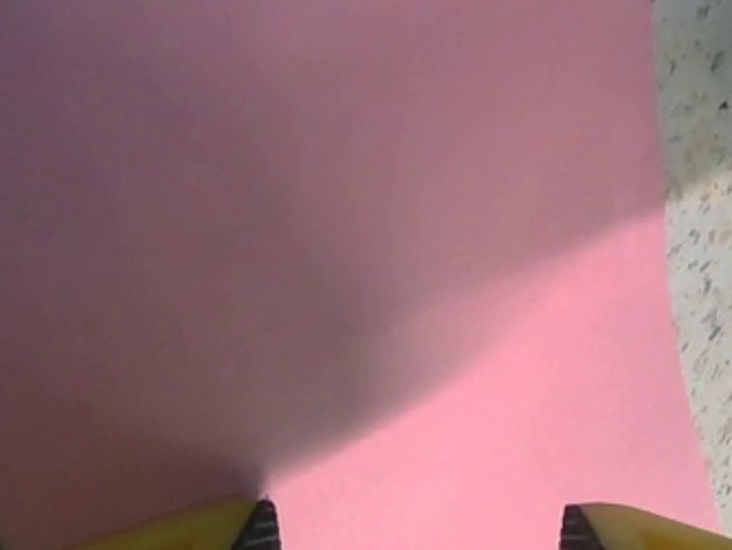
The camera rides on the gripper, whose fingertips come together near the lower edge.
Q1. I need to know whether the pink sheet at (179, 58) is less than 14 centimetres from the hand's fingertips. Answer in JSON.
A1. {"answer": true}

